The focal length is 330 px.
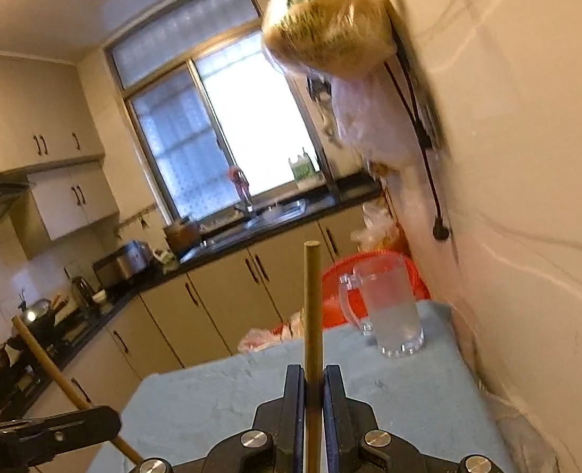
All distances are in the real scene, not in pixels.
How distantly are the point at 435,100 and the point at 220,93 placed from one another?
190.8cm

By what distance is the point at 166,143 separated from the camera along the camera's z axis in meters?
2.200

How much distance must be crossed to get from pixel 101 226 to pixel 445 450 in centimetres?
254.6

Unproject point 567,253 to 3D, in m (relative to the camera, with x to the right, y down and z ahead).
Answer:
(0.280, 0.003, 0.243)

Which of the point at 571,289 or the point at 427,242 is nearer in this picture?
the point at 571,289

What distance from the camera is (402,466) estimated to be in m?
0.059

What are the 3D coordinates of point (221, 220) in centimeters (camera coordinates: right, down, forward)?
(-47.4, -11.7, 219.9)

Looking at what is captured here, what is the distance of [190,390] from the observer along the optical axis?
23.67 inches

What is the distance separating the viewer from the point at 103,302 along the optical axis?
167.4 cm

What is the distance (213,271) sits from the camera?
5.390 feet

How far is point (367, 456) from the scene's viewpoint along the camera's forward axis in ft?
0.217

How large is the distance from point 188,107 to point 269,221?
45.17 inches

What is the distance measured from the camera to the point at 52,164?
60.83 inches

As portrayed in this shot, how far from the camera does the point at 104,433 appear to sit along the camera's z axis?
0.125 metres

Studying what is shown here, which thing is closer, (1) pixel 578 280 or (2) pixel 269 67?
(1) pixel 578 280

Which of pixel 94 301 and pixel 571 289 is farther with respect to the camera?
pixel 94 301

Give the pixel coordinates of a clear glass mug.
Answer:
(386, 310)

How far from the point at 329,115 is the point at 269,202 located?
0.686 m
